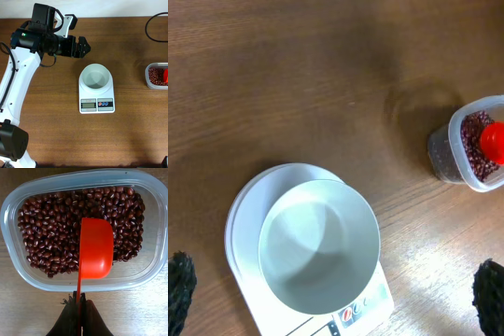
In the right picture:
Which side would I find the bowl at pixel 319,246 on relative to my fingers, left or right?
The lateral correction needed for the bowl at pixel 319,246 is to the left.

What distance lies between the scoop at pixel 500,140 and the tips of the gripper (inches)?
The scoop at pixel 500,140 lies roughly 15.7 in from the fingertips.

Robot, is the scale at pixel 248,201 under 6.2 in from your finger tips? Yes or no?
no

